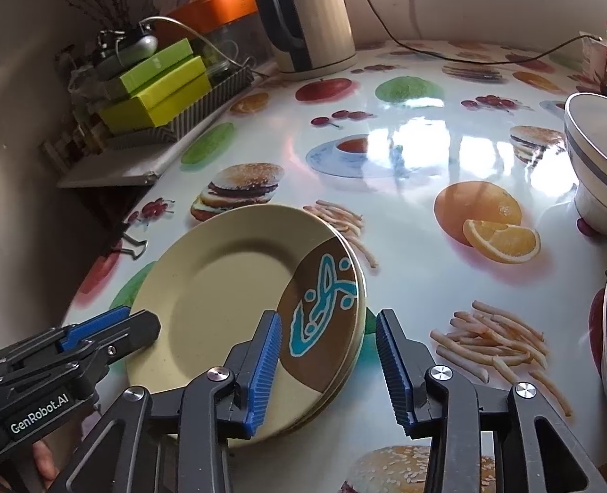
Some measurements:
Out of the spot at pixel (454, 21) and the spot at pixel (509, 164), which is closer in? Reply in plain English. The spot at pixel (509, 164) is closer to the camera.
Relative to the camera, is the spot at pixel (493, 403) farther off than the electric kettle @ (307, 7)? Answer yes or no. No
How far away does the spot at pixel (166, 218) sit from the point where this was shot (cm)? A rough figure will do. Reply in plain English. Estimated at 28 centimeters.
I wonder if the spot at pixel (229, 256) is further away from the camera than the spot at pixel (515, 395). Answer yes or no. Yes
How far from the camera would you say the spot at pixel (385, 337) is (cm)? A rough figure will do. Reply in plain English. Roughly 10 centimeters.
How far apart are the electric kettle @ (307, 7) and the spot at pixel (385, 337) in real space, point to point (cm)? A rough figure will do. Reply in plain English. approx 45 centimeters
